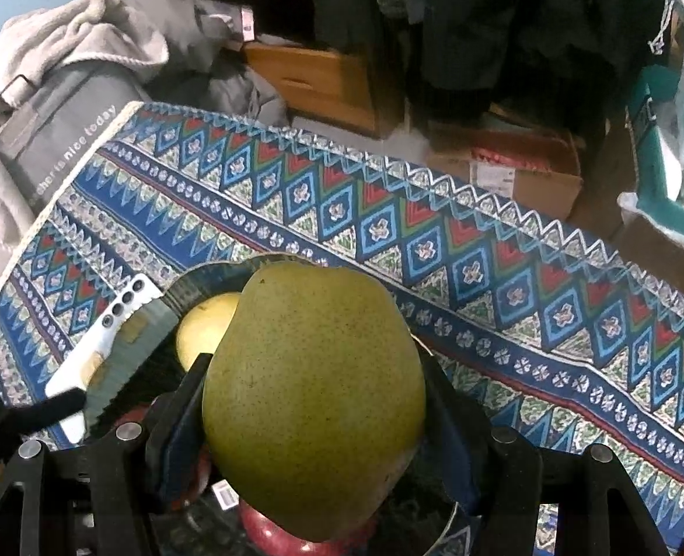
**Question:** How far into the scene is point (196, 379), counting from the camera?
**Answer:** 9.5 cm

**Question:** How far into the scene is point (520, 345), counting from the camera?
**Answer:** 20.7 cm

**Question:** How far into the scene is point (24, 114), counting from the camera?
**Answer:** 28.2 cm

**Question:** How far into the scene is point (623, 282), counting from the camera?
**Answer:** 18.3 cm

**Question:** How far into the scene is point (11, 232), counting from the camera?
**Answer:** 31.2 cm

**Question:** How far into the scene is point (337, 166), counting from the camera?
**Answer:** 27.6 cm

